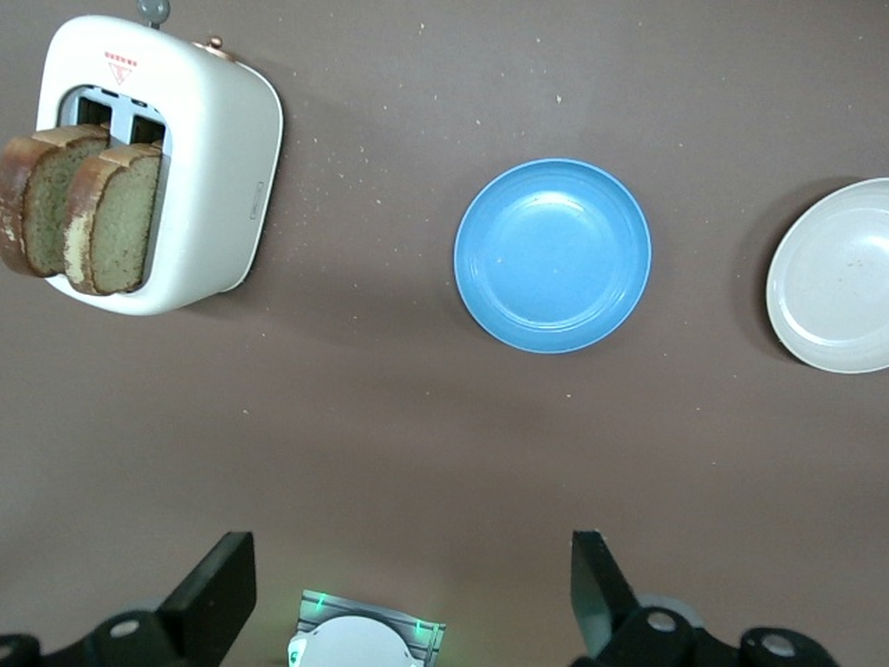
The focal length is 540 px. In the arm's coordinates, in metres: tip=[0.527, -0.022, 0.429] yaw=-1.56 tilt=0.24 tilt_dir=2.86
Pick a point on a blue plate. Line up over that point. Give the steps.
Blue plate: at (553, 242)
Where the gripper would land: (466, 274)
Gap right in the picture ≈ 0.090 m
Gap up in the picture ≈ 0.031 m
Picture right, in the arm's axes = (cos(yaw), sin(yaw)) = (cos(-1.56), sin(-1.56)) = (0.011, -1.000)
Picture up, in the arm's axes = (-sin(yaw), cos(yaw)) = (1.000, 0.011)
Move = gap right × picture right + gap up × picture up = 0.090 × (0.011, -1.000) + 0.031 × (1.000, 0.011) = (0.032, -0.090) m
New position = tip + move = (0.527, -0.022) + (0.032, -0.090) = (0.559, -0.112) m
Distance to move = √(0.032² + (-0.090)²) = 0.096 m
Lined up already (within 0.02 m)? 0.096 ≥ 0.02, so no
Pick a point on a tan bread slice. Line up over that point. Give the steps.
Tan bread slice: at (38, 166)
Where the gripper would land: (466, 274)
Gap right in the picture ≈ -0.272 m
Gap up in the picture ≈ 0.115 m
Picture right, in the arm's axes = (cos(yaw), sin(yaw)) = (cos(-1.56), sin(-1.56)) = (0.011, -1.000)
Picture up, in the arm's axes = (-sin(yaw), cos(yaw)) = (1.000, 0.011)
Move = gap right × picture right + gap up × picture up = -0.272 × (0.011, -1.000) + 0.115 × (1.000, 0.011) = (0.112, 0.273) m
New position = tip + move = (0.527, -0.022) + (0.112, 0.273) = (0.639, 0.251) m
Distance to move = √(0.112² + 0.273²) = 0.295 m
Lined up already (within 0.02 m)? 0.295 ≥ 0.02, so no
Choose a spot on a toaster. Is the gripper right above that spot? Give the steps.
Toaster: at (121, 75)
Where the gripper would land: (466, 274)
Gap right in the picture ≈ -0.245 m
Gap up in the picture ≈ 0.178 m
Picture right, in the arm's axes = (cos(yaw), sin(yaw)) = (cos(-1.56), sin(-1.56)) = (0.011, -1.000)
Picture up, in the arm's axes = (-sin(yaw), cos(yaw)) = (1.000, 0.011)
Move = gap right × picture right + gap up × picture up = -0.245 × (0.011, -1.000) + 0.178 × (1.000, 0.011) = (0.175, 0.247) m
New position = tip + move = (0.527, -0.022) + (0.175, 0.247) = (0.702, 0.225) m
Distance to move = √(0.175² + 0.247²) = 0.303 m
Lined up (within 0.02 m)? 0.303 ≥ 0.02, so no
